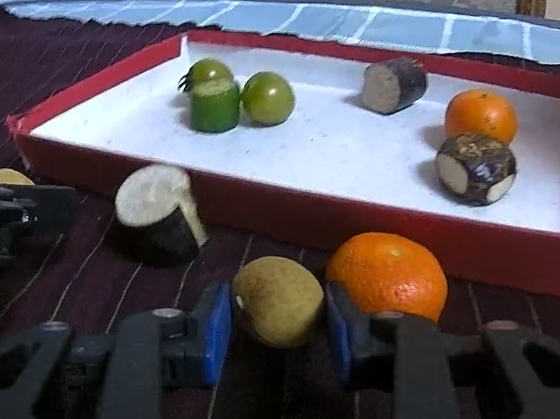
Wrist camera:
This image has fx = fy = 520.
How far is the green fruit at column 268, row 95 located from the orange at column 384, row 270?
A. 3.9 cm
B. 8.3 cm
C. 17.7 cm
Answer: C. 17.7 cm
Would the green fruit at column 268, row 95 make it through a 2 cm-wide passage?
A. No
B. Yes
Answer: A. No
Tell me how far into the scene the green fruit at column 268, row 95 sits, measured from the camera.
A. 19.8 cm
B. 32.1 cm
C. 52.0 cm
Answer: B. 32.1 cm
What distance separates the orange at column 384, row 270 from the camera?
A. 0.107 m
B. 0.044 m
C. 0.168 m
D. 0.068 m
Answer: C. 0.168 m
